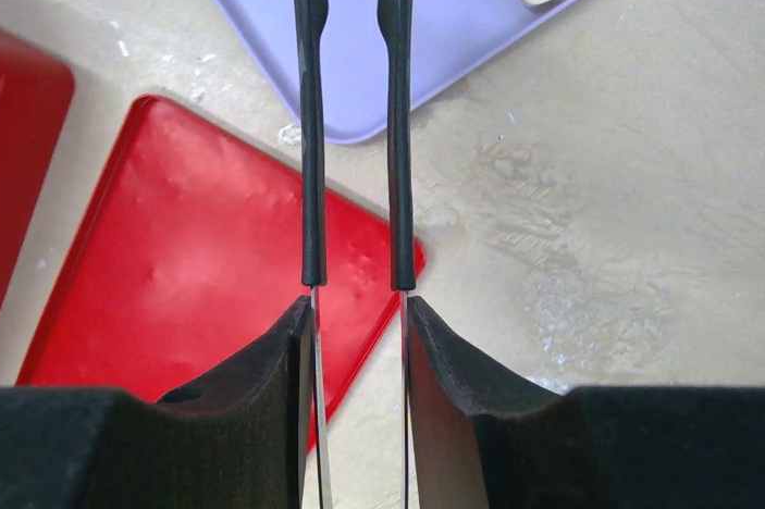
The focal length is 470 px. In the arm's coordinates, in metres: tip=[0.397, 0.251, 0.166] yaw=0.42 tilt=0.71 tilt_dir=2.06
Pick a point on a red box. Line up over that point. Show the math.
Red box: at (25, 89)
Where the gripper would land: (378, 236)
Error right in the image ≈ -0.185 m
Error up in the image ≈ 0.084 m
Image right, in the arm's axes = (cos(yaw), sin(yaw)) = (cos(0.42), sin(0.42)) = (0.913, 0.408)
Image up, in the arm's axes = (-sin(yaw), cos(yaw)) = (-0.408, 0.913)
Move = error right × image right + error up × image up = -0.185 × (0.913, 0.408) + 0.084 × (-0.408, 0.913) = (-0.203, 0.001) m
Goal = tip + move = (0.397, 0.251) + (-0.203, 0.001) = (0.194, 0.252) m
Distance to move = √((-0.203)² + 0.001²) = 0.203 m
Lined up already (within 0.02 m)? 0.203 ≥ 0.02, so no
